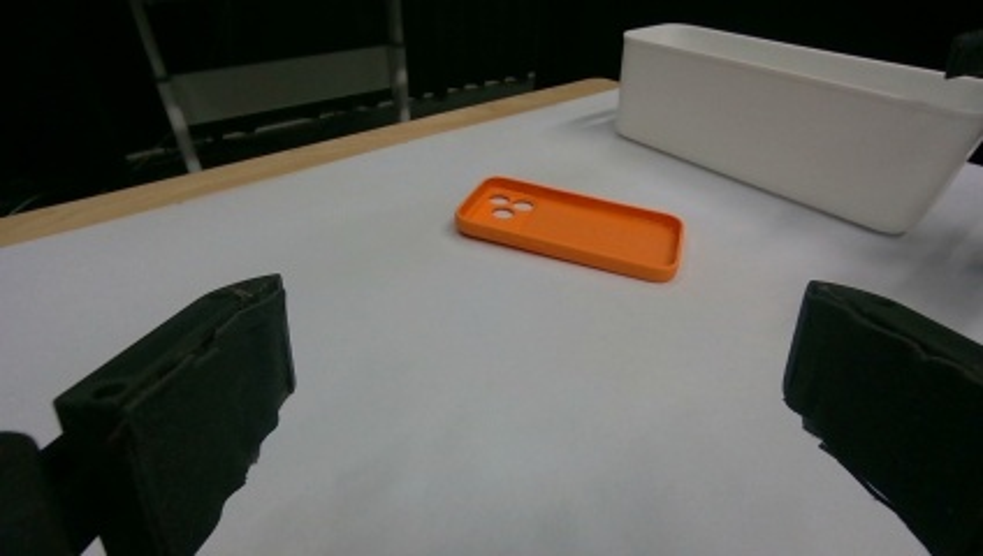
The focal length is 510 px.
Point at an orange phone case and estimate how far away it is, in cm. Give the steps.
Location: (601, 235)
Opposite edges: (465, 203), (680, 252)
Span in pixels = sqrt((680 - 465)^2 + (252 - 203)^2) = 221 px
Actual span ≈ 15.5 cm
Distance from the camera = focal length * actual span / span in pixels = 510 * 15.5 / 221 = 35.8 cm
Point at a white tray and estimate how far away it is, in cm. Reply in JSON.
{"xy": [847, 133], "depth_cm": 35.3}
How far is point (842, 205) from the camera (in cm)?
37.6
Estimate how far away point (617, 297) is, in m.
0.303
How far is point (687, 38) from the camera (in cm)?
50.0
